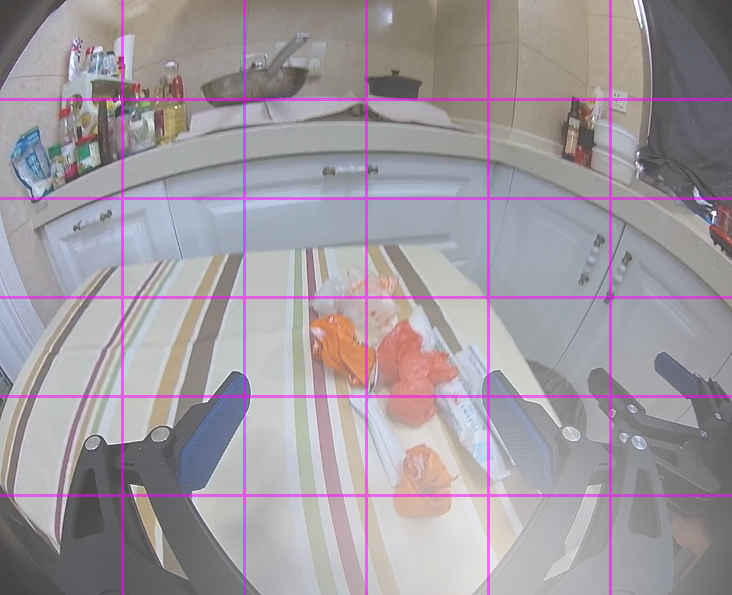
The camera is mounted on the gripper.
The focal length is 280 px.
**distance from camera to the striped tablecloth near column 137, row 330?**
0.300 m.

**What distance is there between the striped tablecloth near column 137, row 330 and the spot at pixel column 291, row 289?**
0.243 m.

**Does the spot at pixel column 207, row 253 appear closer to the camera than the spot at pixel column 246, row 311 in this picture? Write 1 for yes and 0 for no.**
0

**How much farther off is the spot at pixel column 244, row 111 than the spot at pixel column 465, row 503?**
0.363 m.

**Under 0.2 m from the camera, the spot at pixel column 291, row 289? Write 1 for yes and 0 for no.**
0

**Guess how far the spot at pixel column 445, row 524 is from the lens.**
0.157 m.

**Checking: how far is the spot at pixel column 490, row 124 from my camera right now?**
0.745 m.

